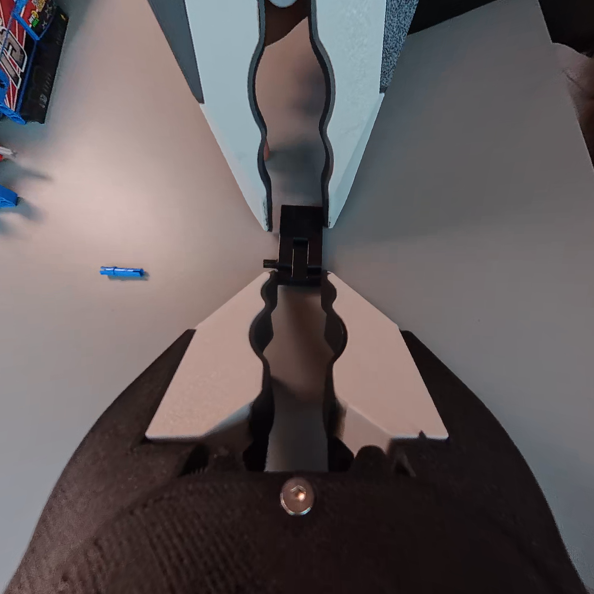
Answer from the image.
Measure how far point (577,136) and point (413,293) are from each other. Report lengths in centimeters. Digits only. 13.6
Measure how far point (496,512) and point (366,168) are from each other. Report lengths in centimeters. Digits only. 16.9
Measure how far point (82,225) and point (466,202) are from each other. Report lengths in centimeters. Digits only. 23.1
Depth of point (82,225) from the viewer? Report lengths in centimeters. Digits only. 17.9
Could you estimate how far point (276,86) is from the camera? Report lengths in centimeters. Digits only. 19.2
